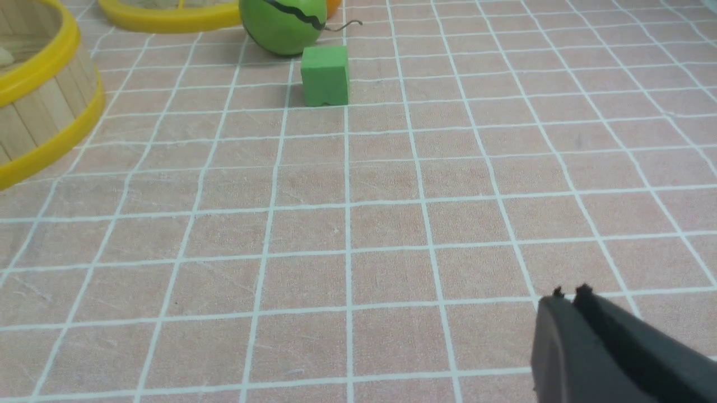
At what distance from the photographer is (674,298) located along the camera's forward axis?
0.266m

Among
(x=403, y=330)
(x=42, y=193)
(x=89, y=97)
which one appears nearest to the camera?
(x=403, y=330)

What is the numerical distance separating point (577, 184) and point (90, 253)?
30.5cm

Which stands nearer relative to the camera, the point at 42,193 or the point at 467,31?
the point at 42,193

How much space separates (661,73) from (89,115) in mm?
470

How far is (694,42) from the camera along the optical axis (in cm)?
47.7

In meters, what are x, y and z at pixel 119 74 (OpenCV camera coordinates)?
(-0.226, -0.123, 0.462)

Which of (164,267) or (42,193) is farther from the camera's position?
(42,193)

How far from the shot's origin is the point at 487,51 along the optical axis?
47.3 cm

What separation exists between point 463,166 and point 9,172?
0.309 m

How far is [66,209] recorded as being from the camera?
331 mm

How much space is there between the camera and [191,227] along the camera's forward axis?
315 millimetres

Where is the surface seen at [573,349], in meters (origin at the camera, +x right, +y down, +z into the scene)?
(0.035, 0.024, 0.088)

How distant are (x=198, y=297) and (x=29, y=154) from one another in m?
0.184

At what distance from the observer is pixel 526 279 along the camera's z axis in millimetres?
278

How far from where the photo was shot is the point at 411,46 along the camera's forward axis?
486 mm

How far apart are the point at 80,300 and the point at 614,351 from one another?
27.5cm

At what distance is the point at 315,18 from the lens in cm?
45.1

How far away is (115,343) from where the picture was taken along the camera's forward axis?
25.7 centimetres

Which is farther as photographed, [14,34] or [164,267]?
[14,34]

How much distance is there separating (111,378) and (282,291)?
0.294ft

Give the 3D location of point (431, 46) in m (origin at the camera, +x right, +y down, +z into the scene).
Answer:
(0.059, -0.157, 0.485)

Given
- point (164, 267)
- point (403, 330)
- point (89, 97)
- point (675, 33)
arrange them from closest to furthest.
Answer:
point (403, 330)
point (164, 267)
point (89, 97)
point (675, 33)
